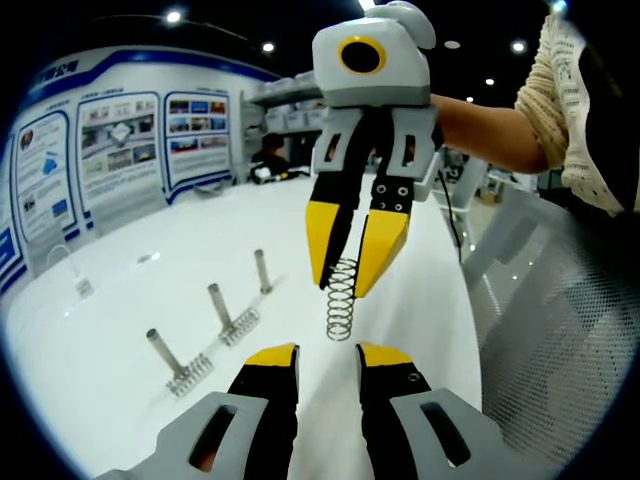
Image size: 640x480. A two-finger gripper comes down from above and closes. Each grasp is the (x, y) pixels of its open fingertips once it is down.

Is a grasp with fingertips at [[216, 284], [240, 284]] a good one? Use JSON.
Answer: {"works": false, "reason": "misses"}

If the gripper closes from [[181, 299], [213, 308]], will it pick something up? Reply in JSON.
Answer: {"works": false, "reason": "finger_hits_object"}

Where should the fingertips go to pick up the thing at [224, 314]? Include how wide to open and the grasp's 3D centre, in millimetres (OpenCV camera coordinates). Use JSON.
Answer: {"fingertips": [[209, 308], [237, 310]], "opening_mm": 33, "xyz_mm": [-101, 65, 190]}

